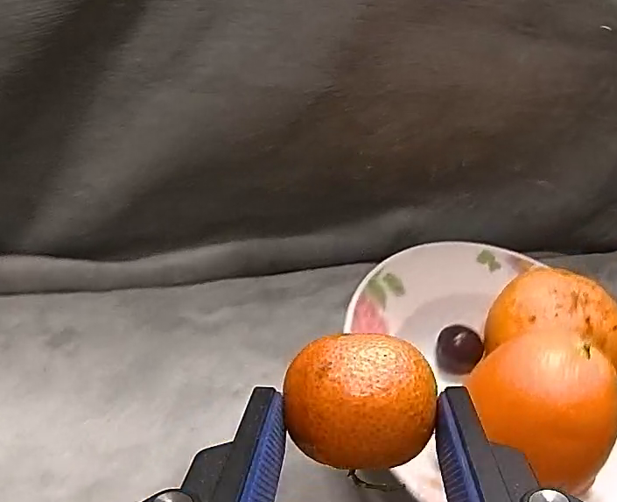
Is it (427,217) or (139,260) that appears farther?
(427,217)

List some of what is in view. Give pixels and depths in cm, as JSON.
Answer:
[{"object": "small tangerine", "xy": [354, 427], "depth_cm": 10.5}, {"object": "floral plate", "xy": [396, 285], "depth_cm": 25.6}, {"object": "dark grape", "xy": [459, 346], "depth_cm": 24.6}]

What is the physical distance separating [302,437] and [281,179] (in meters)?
0.153

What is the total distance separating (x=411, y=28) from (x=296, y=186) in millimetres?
90

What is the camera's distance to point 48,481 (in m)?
0.169

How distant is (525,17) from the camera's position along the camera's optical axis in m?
0.225

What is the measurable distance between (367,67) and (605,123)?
0.174 m

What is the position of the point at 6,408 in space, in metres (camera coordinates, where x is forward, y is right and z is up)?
(0.184, -0.122, -0.061)

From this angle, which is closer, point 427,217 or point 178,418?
point 178,418

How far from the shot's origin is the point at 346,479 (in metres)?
0.200

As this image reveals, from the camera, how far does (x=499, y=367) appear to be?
0.583ft

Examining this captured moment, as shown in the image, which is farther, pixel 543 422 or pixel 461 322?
pixel 461 322

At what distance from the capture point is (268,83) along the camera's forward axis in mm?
206

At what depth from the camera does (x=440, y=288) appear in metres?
0.270

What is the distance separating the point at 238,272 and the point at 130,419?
10.1 cm

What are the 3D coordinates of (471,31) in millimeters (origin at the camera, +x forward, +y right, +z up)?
(221, 72, 100)

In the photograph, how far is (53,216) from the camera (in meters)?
0.232

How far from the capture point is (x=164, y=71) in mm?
199
